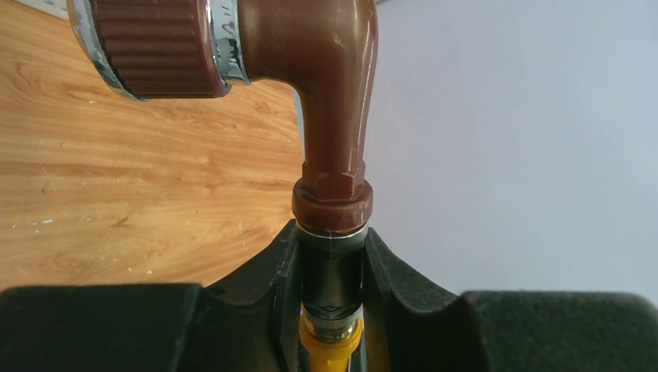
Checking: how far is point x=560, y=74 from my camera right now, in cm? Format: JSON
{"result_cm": 72.0}

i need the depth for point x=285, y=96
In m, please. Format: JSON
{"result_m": 0.848}

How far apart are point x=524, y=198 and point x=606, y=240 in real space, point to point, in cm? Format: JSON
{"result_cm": 17.4}

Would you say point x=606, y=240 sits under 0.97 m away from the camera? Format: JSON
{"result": true}

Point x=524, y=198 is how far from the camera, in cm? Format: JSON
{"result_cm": 74.7}

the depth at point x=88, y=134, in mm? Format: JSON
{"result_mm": 386}

